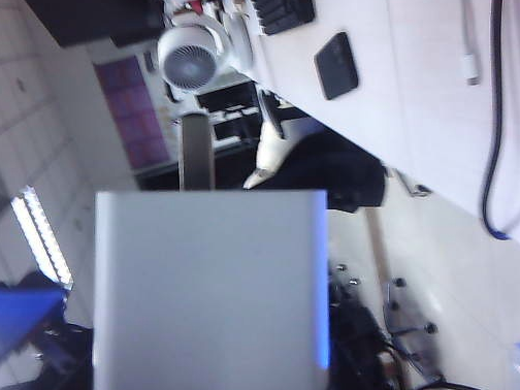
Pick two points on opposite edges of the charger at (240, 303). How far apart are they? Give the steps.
Actual span ~ 4.2 cm
Edges: (94, 303), (327, 303)
Span in pixels = 327 - 94 = 233 px
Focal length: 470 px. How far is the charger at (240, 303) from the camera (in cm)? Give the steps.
Depth = focal length * actual span / span in pixels = 470 * 4.2 / 233 = 8.5 cm
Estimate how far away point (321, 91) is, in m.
0.880
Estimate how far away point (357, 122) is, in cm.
73.4
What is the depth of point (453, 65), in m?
0.432
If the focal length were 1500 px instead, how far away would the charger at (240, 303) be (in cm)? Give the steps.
Depth = focal length * actual span / span in pixels = 1500 * 4.2 / 233 = 27.0 cm
